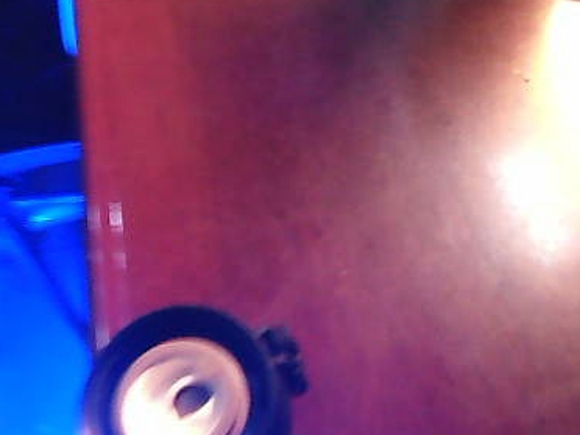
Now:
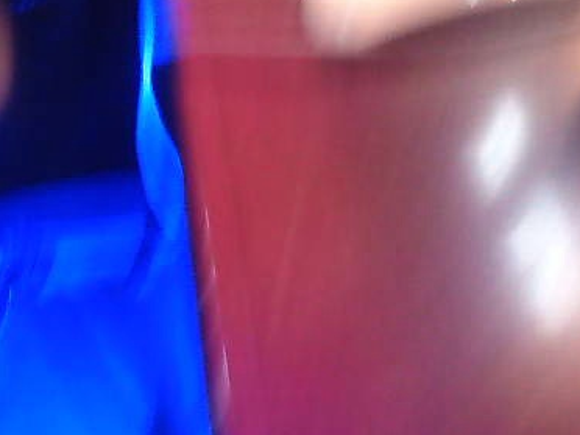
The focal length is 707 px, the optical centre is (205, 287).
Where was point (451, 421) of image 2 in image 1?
[271, 226]
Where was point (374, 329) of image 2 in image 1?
[227, 168]
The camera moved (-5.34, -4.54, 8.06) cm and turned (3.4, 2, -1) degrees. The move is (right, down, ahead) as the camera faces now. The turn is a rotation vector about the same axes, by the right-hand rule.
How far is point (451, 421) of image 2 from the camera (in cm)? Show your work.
In image 1: (271, 226)
Lens distortion: small
Without the rotation = (271, 226) rotated by (-3.4, -2, 1) degrees = (247, 269)
Disparity in x = 247 - 451 = -204 px
Pixels from centre = 247 - 205 = 42 px
Depth = (focal length * move right - pixels from centre * move ahead) / disparity = (707 * (-5.34) - 42 * 8.06) / (-204) = (-3775.38 - 338.52) / (-204) = -4113.9 / (-204) = 20.2 cm
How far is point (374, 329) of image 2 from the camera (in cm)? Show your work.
In image 1: (227, 168)
Lens distortion: small
Without the rotation = (227, 168) rotated by (-3.4, -2, 1) degrees = (204, 211)
Disparity in x = 204 - 374 = -170 px
Pixels from centre = 204 - 205 = -1 px
Depth = (focal length * move right - pixels from centre * move ahead) / disparity = (707 * (-5.34) - (-1) * 8.06) / (-170) = (-3775.38 - (-8.06)) / (-170) = -3767.32 / (-170) = 22.2 cm
